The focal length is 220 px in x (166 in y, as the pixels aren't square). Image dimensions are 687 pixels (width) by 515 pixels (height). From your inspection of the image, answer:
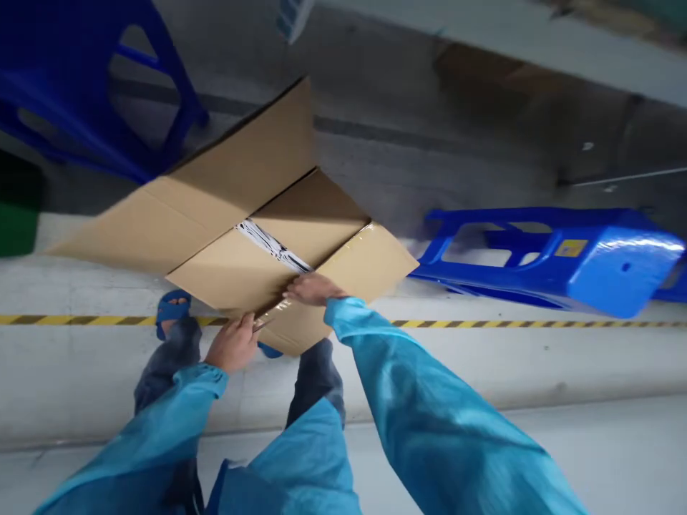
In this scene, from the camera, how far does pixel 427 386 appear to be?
0.824 ft

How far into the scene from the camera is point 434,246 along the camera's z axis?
921 millimetres

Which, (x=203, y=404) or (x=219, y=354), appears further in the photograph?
(x=219, y=354)

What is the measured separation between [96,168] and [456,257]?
128.4cm

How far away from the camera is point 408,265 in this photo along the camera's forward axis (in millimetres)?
683

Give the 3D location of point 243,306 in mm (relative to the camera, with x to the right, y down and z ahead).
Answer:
(-250, 165, 513)

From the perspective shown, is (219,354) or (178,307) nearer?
(219,354)

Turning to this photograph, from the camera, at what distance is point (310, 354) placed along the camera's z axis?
67.0 cm

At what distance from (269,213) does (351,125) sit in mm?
569

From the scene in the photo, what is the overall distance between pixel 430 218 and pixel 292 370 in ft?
3.193

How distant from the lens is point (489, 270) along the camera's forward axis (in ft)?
2.648

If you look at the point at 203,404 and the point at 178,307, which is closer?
the point at 203,404

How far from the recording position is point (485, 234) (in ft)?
3.762

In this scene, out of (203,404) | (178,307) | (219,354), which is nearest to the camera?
(203,404)

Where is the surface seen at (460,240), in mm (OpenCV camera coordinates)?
(477, -98, 1155)

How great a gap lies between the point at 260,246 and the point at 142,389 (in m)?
0.465

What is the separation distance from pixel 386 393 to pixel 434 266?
0.690 metres

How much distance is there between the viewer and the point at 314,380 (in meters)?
0.556

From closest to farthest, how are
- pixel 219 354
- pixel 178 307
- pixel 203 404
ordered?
1. pixel 203 404
2. pixel 219 354
3. pixel 178 307

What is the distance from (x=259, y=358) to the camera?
0.790 metres

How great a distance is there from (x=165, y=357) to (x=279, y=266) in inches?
14.56

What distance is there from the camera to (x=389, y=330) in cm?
33.4

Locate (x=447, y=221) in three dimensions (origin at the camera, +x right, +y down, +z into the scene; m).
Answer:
(0.349, -0.172, 0.947)
